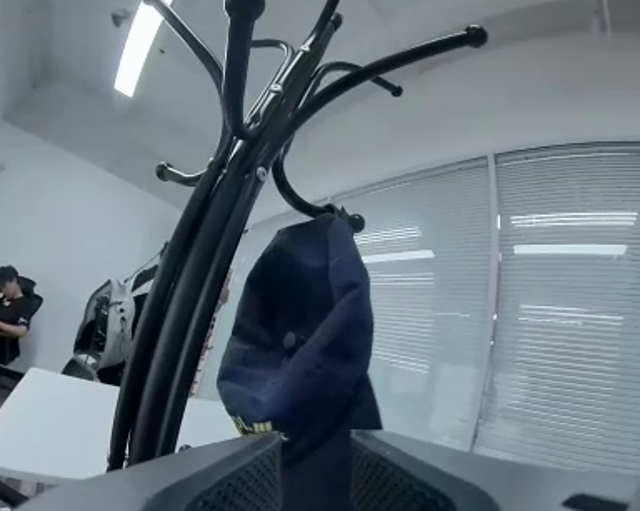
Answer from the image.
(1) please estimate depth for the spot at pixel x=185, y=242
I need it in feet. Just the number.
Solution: 0.5
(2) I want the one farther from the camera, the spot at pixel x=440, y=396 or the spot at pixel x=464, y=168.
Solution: spot at pixel x=464, y=168
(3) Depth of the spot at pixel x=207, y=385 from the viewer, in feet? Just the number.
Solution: 6.2
